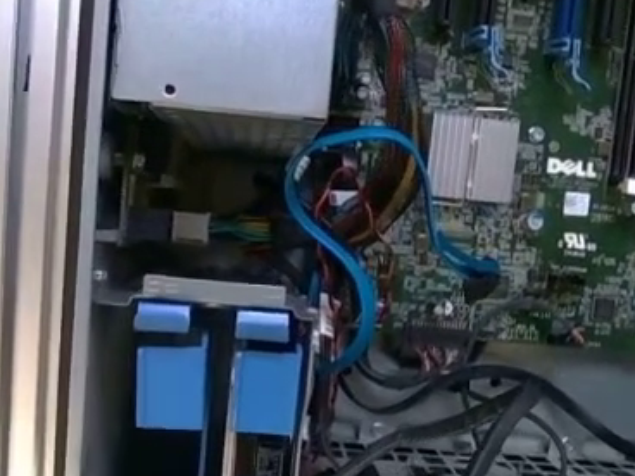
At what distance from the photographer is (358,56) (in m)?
0.318

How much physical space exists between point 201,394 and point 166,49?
10.3cm

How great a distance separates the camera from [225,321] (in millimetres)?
215

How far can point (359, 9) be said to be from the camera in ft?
0.984

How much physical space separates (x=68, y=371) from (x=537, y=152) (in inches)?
10.25

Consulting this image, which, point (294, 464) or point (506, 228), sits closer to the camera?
point (294, 464)

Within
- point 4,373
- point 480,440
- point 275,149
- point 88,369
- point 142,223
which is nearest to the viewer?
point 88,369

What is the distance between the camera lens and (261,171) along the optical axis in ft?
1.086

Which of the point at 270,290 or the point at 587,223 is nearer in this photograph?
the point at 270,290

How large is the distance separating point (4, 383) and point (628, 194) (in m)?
0.329

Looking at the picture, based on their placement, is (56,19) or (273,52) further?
(56,19)

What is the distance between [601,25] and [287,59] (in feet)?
0.727

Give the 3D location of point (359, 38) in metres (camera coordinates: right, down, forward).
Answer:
(0.018, -0.088, 0.314)

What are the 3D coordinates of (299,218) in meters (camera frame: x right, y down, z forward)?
(-0.007, -0.007, 0.250)

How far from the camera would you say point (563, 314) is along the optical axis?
0.366 metres

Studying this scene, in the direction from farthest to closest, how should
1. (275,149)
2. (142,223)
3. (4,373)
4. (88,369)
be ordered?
(4,373), (275,149), (142,223), (88,369)

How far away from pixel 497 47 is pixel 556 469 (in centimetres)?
21.5

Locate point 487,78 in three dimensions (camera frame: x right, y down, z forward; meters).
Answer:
(0.084, -0.079, 0.354)

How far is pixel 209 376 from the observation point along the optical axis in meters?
0.217

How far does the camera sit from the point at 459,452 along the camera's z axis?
1.142 feet

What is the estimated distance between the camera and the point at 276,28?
7.82 inches

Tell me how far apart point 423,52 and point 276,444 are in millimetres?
216

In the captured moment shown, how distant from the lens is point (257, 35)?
0.650 feet
